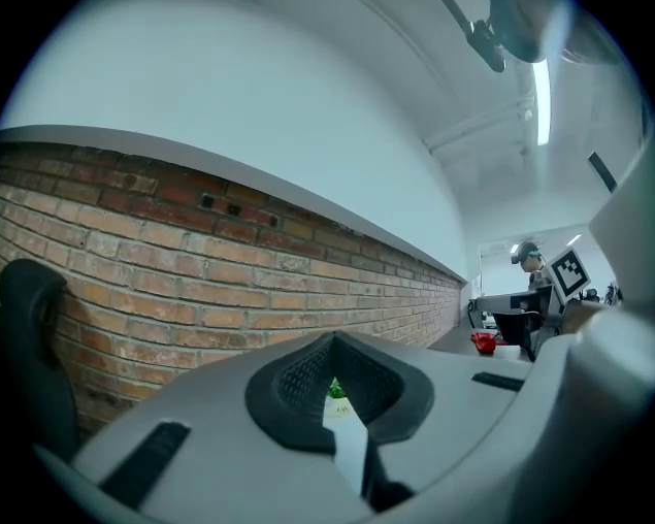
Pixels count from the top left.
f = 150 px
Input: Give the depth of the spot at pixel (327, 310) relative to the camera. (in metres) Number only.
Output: 0.540
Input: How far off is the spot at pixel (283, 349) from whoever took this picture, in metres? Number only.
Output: 0.084
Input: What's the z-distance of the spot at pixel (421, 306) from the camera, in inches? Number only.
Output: 40.4
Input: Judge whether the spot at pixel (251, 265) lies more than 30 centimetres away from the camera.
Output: Yep.
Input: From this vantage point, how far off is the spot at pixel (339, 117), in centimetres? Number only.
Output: 48.2
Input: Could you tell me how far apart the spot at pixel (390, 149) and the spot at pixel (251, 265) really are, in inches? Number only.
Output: 34.9
